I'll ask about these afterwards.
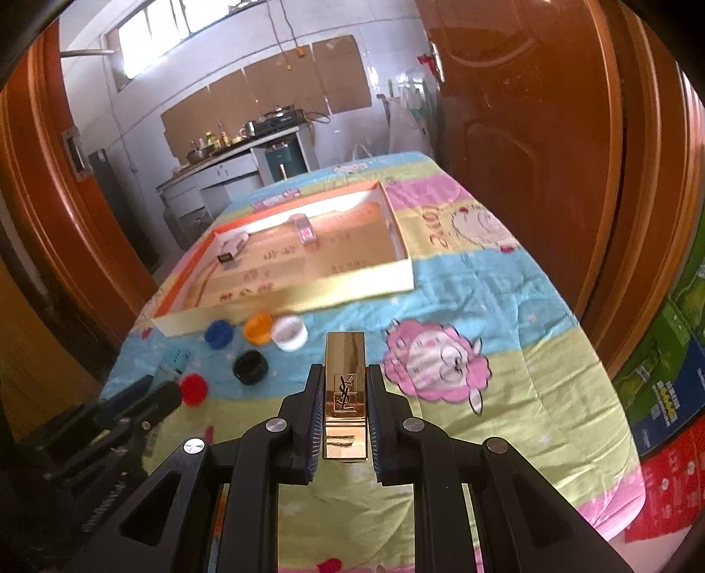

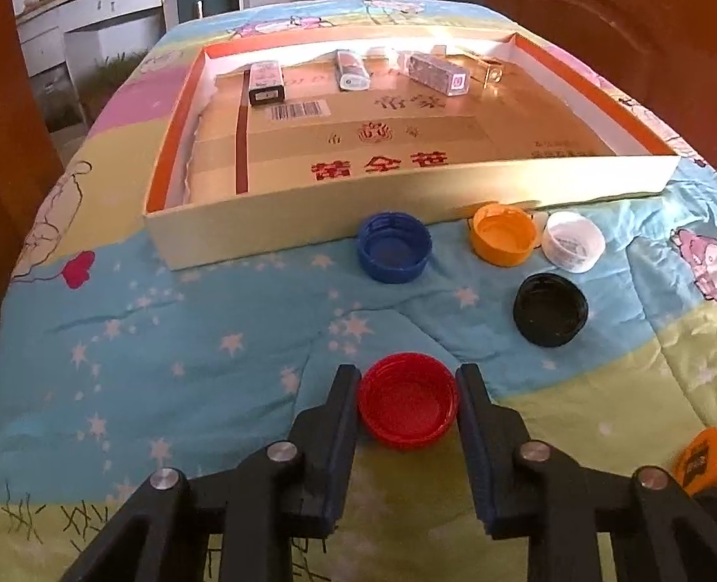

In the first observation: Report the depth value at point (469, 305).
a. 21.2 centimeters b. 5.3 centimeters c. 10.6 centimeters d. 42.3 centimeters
a

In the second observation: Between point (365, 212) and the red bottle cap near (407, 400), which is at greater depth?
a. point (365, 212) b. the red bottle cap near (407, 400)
a

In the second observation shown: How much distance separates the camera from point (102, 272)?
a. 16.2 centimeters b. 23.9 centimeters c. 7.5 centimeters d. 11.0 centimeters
a

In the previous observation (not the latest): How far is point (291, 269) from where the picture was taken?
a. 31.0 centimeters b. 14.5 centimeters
a

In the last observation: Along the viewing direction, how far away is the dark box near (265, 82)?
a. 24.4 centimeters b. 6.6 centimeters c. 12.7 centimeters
a

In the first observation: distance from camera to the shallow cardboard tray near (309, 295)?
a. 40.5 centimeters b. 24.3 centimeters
b

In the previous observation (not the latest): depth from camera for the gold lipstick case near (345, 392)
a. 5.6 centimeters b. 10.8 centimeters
b

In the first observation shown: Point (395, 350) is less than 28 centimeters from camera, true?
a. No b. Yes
b

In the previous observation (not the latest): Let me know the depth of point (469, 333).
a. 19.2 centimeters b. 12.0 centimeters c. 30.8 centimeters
a

